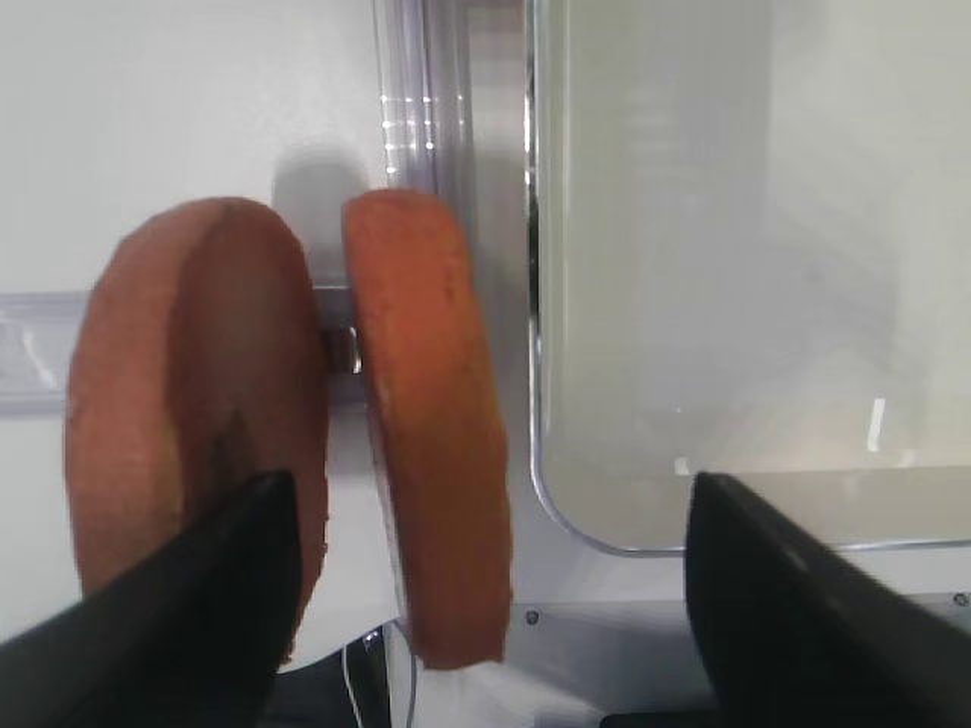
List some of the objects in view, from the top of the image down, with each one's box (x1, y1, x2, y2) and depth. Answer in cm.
- clear plastic tray: [529, 0, 971, 555]; 19.5 cm
- clear plastic strip: [375, 0, 473, 229]; 18.4 cm
- orange-brown foam block: [344, 190, 511, 669]; 11.0 cm
- orange-brown foam block: [65, 199, 328, 611]; 11.5 cm

